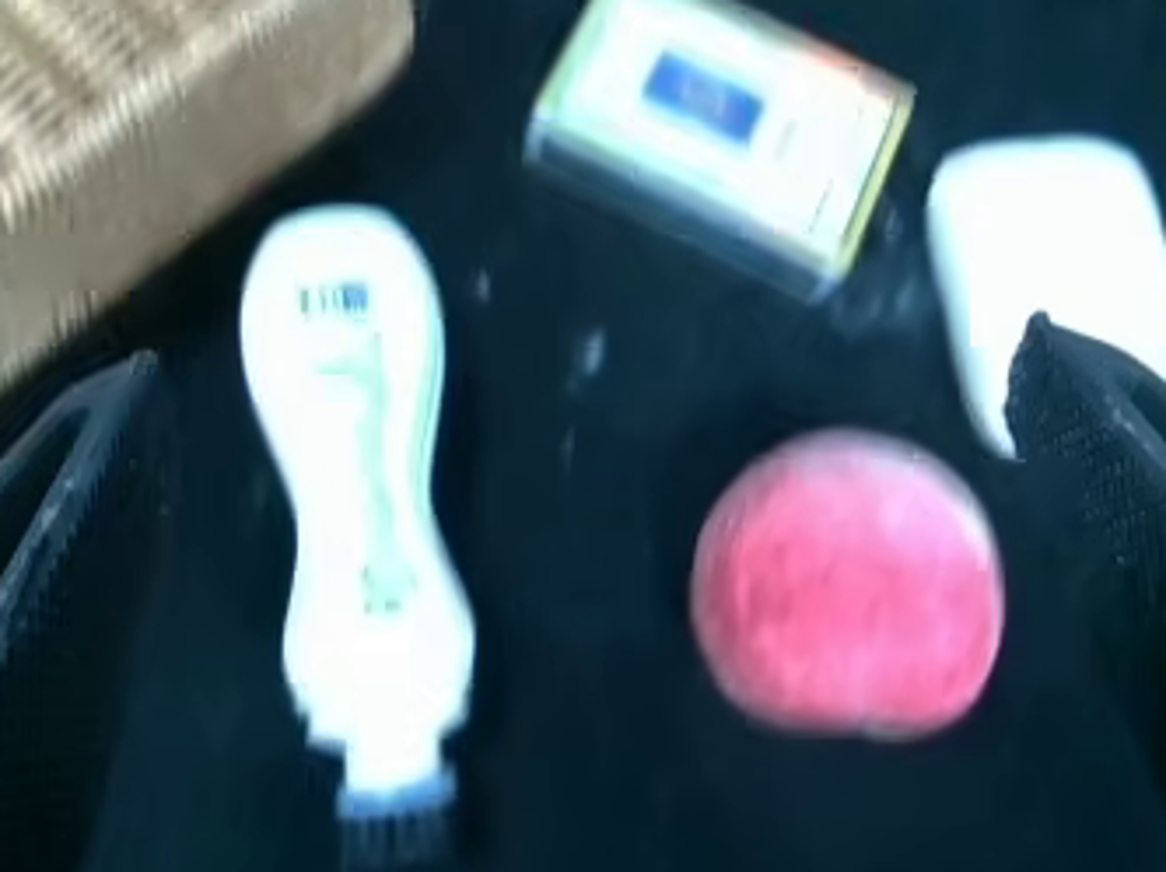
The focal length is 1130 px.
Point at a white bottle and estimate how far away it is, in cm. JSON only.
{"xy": [337, 292], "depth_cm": 26.7}
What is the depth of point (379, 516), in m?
0.252
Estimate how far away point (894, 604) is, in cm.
23.1
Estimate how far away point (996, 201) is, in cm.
32.0
